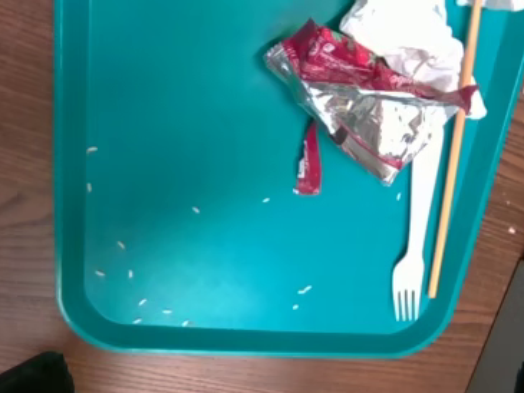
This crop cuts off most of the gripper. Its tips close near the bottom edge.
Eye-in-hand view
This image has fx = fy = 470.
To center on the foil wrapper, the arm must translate right.
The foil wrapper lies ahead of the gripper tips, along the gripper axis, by 0.22 metres.
